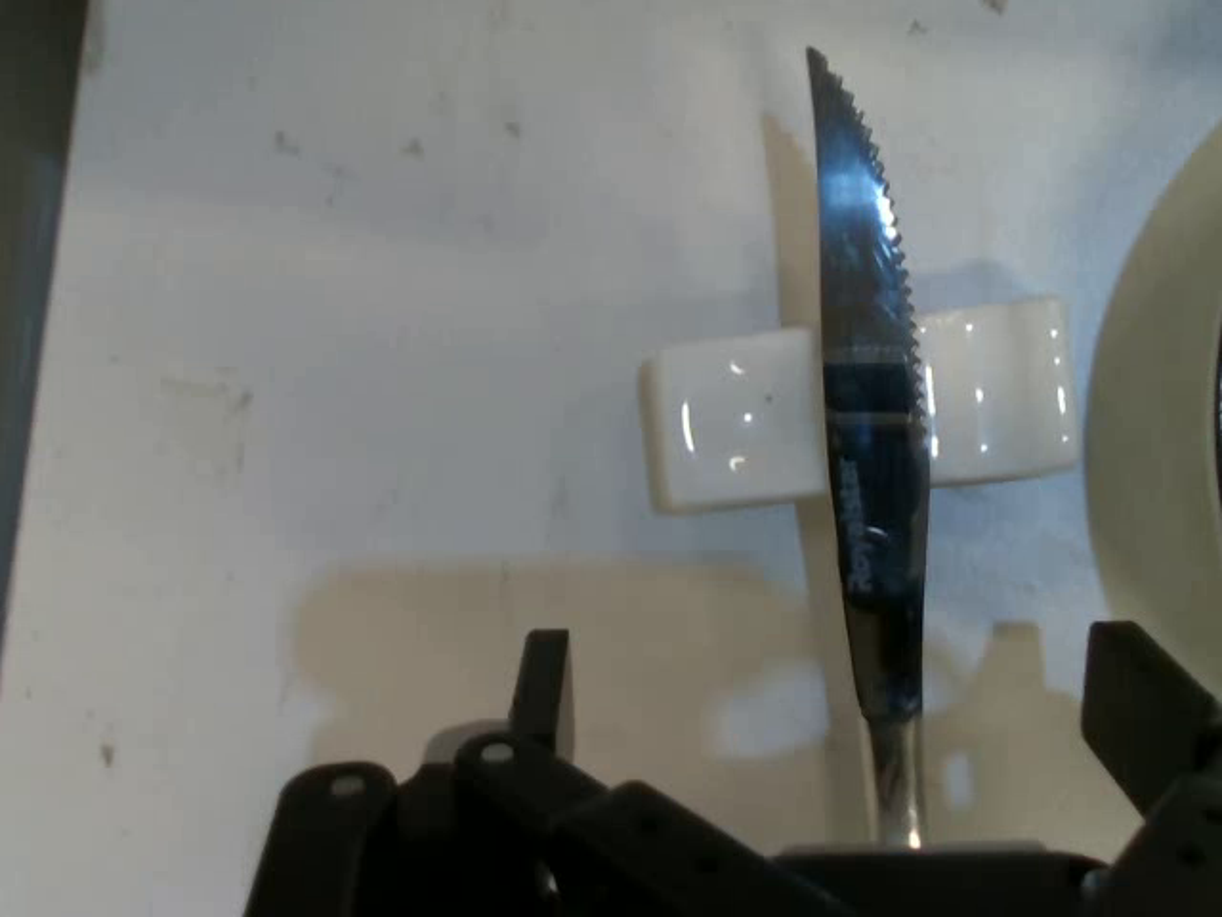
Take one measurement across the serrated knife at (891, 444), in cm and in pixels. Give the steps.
Real size ≈ 1.7 cm
Edge pixels: (826, 449), (927, 442)
Size in pixels = √((927 - 826)² + (449 - 442)²) = 101 px
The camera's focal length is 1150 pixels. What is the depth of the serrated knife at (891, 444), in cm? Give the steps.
Distance = focal length × real size / size in pixels = 1150 × 1.7 / 101 = 19.4 cm
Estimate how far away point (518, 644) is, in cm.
23.0
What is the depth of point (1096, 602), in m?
0.22
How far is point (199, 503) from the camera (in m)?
0.24
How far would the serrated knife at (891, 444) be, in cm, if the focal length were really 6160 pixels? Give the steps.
Distance = focal length × real size / size in pixels = 6160 × 1.7 / 101 = 103.7 cm
